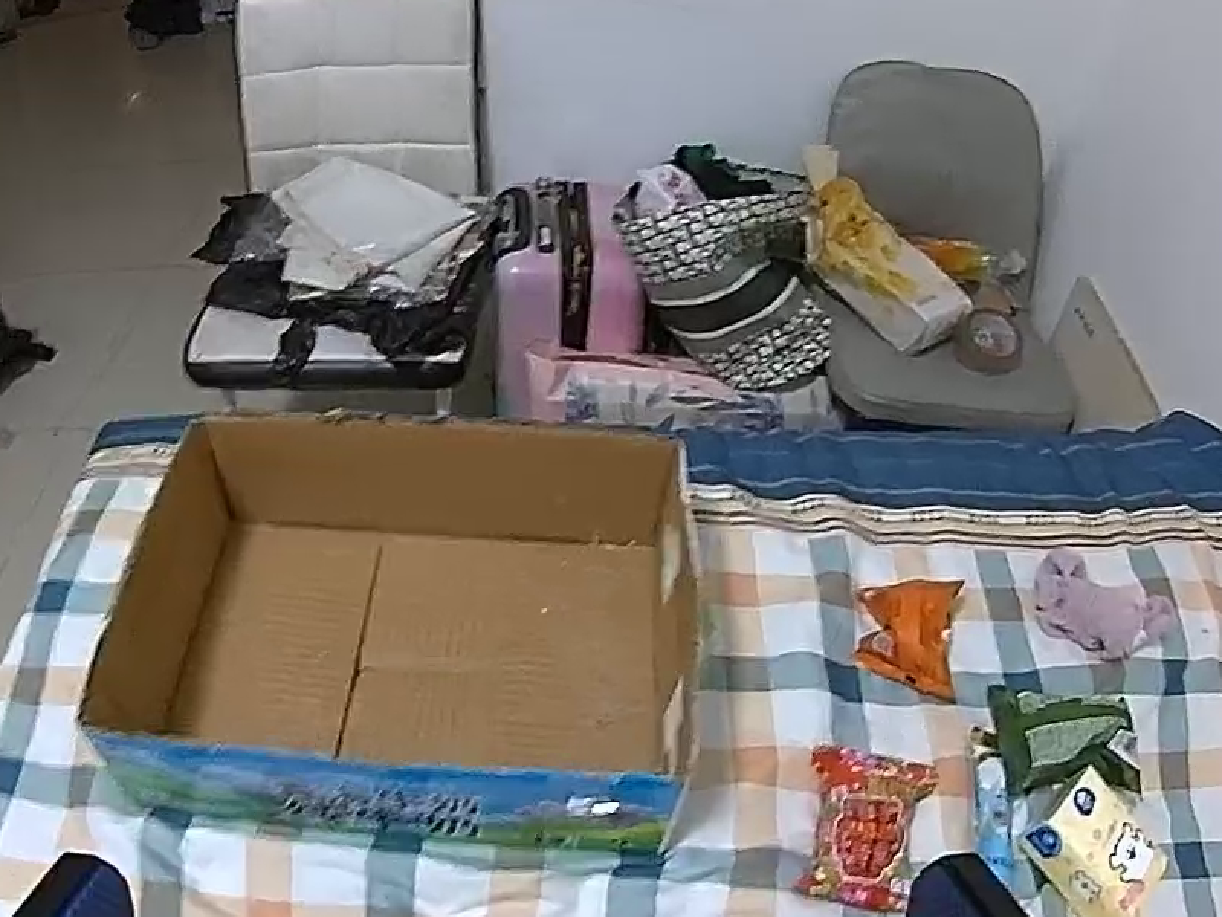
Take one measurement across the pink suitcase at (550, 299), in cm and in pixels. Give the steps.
True size ≈ 21.8 cm
Edges: (495, 299), (643, 299)
Size in pixels = 643 - 495 = 148 px
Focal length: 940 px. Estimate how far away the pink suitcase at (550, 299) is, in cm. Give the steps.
Distance from the camera = focal length · true size / size in pixels = 940 · 21.8 / 148 = 138.5 cm
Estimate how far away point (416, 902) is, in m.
0.51
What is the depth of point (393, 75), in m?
1.31
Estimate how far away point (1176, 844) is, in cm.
53.0
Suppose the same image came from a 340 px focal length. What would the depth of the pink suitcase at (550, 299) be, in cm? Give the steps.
Distance from the camera = focal length · true size / size in pixels = 340 · 21.8 / 148 = 50.1 cm
